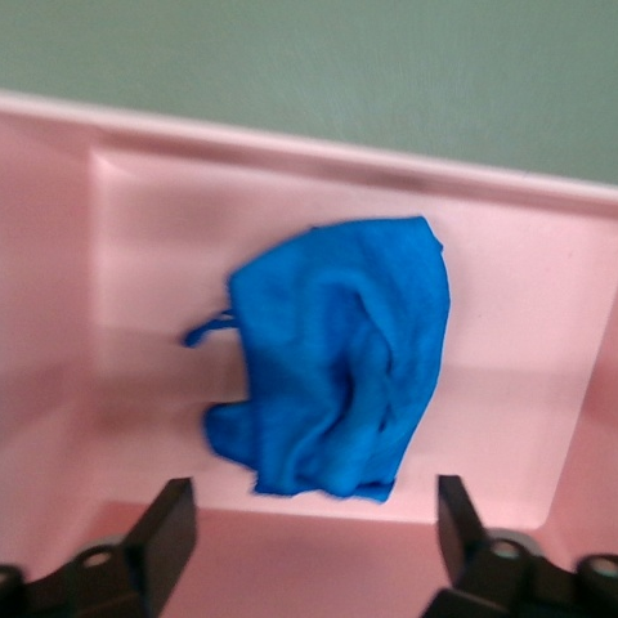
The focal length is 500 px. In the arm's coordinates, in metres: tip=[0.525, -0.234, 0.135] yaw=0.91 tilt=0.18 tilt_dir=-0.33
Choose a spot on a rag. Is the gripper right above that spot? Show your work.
Rag: pixel (337, 355)
Spot straight below the gripper: (314, 367)
Gap right in the picture: about 0.014 m
Gap up in the picture: about 0.005 m
Picture right, in the arm's axes = (cos(yaw), sin(yaw)) = (cos(0.91), sin(0.91)) = (0.614, 0.790)
Picture up, in the arm's axes = (-sin(yaw), cos(yaw)) = (-0.790, 0.614)
Move = gap right * picture right + gap up * picture up = 0.014 * (0.614, 0.790) + 0.005 * (-0.790, 0.614) = (0.005, 0.014) m
New position = tip + move = (0.525, -0.234) + (0.005, 0.014) = (0.530, -0.220) m
Distance to move = sqrt(0.005^2 + 0.014^2) = 0.015 m
Lined up (within 0.02 m)? 0.015 < 0.02, so yes
